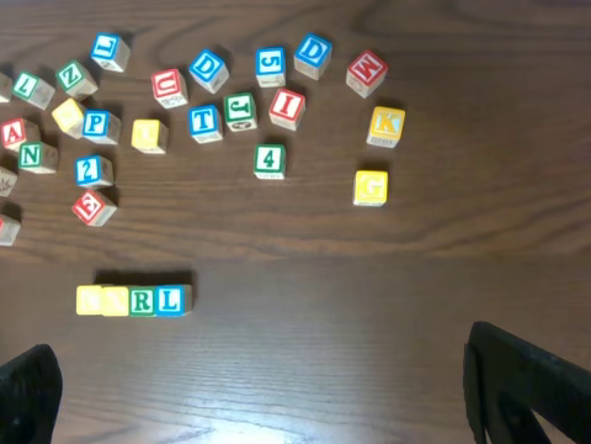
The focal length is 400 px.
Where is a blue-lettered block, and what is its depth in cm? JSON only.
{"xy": [94, 167], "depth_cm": 44.5}
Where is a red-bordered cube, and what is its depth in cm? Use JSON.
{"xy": [367, 72], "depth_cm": 40.6}
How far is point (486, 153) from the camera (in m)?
0.407
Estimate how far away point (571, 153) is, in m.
0.394
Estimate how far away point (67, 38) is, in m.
0.504
